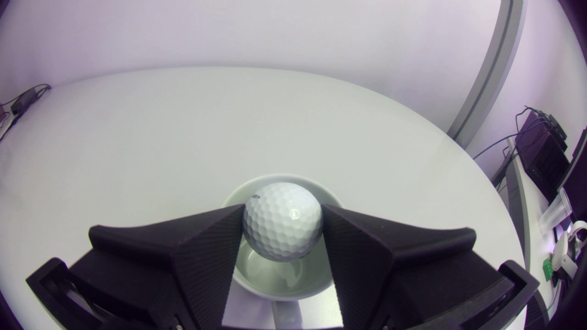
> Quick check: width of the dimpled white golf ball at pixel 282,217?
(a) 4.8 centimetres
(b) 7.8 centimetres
a
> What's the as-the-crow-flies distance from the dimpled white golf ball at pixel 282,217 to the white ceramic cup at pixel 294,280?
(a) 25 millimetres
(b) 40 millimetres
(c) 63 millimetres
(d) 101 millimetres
d
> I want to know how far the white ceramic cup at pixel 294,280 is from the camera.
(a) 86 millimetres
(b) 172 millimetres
b
